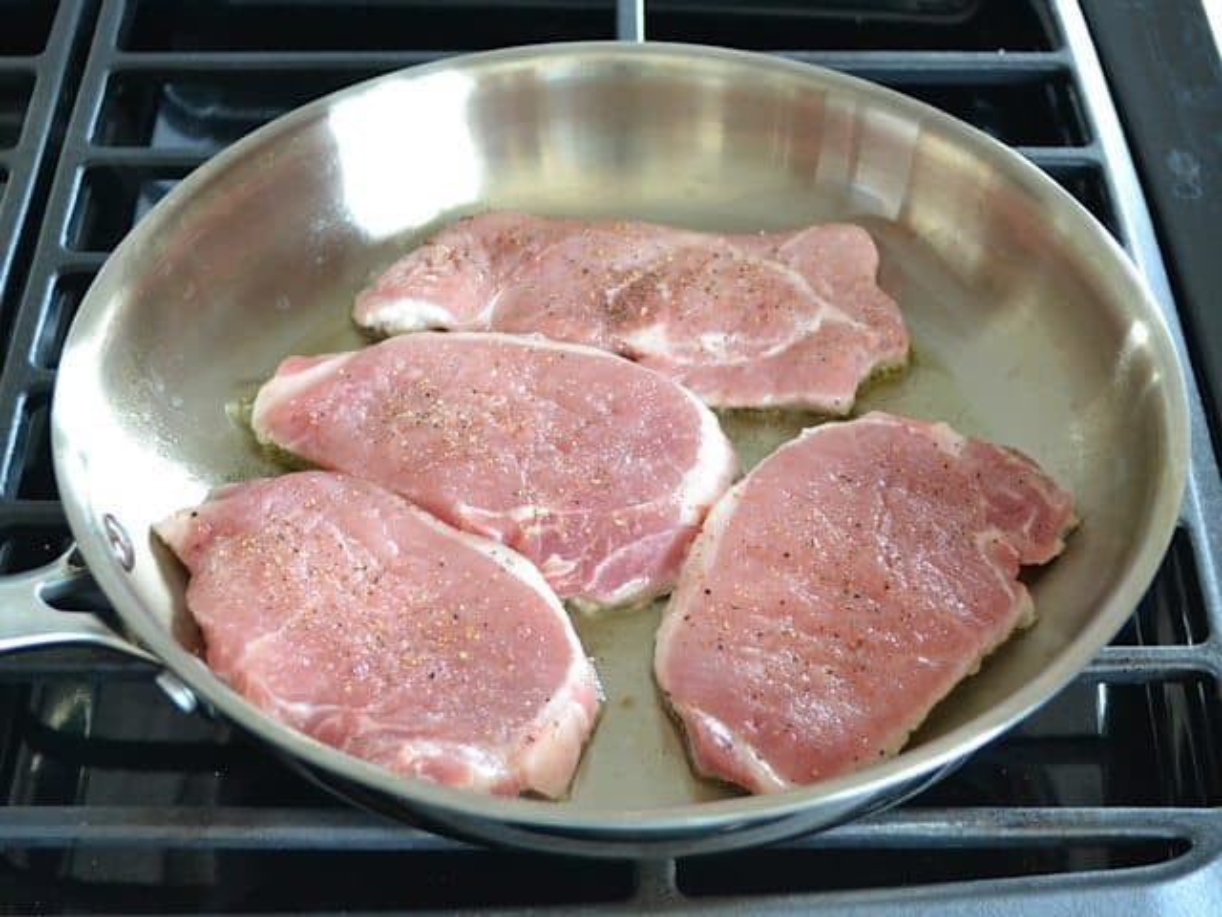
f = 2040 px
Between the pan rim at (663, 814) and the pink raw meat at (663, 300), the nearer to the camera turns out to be the pan rim.
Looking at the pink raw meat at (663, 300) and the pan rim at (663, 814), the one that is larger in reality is the pan rim.
